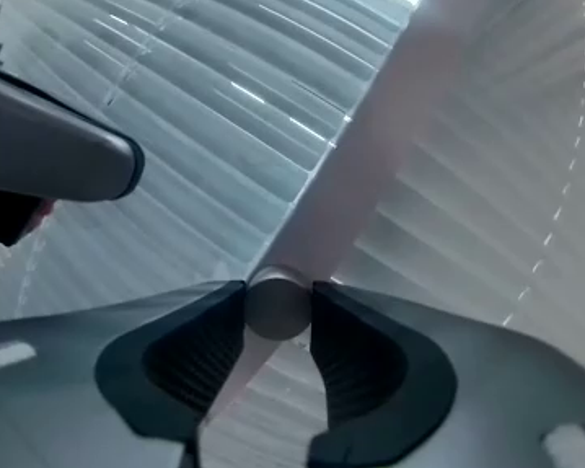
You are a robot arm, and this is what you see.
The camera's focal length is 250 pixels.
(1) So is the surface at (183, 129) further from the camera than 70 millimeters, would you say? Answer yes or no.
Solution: Yes.
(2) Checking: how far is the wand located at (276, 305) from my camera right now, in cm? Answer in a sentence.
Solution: The range from the camera to the wand located at (276, 305) is 11.1 centimeters.
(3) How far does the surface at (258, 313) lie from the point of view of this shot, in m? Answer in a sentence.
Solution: The depth of the surface at (258, 313) is 0.111 meters.
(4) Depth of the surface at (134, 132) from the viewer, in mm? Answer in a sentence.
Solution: The surface at (134, 132) has a depth from the camera of 143 millimeters.
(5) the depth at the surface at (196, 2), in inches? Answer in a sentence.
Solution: The distance from the camera to the surface at (196, 2) is 4.9 inches.
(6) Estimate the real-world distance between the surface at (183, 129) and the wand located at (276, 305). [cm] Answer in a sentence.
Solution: The distance of the surface at (183, 129) from the wand located at (276, 305) is about 12.3 centimeters.
